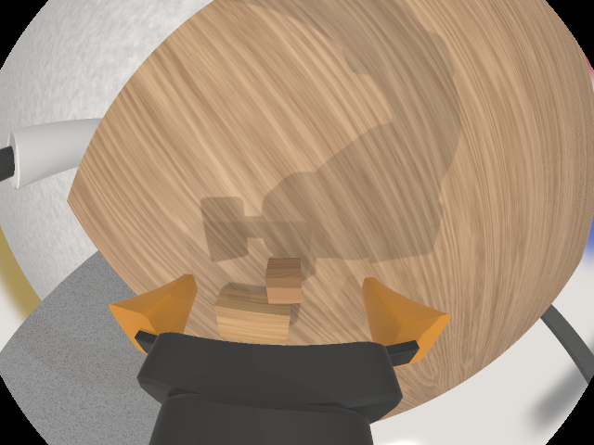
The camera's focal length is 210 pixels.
Query: What's the distance to point (239, 49) from the camera position?
Result: 8.8 cm.
Query: Tell me how far it is between point (377, 212) and the block near (284, 280).
Result: 7.4 cm.
Query: Judge whether the block near (284, 280) lies more than 9.2 cm away from the camera. Write 1 for yes and 0 for no.
Result: 1
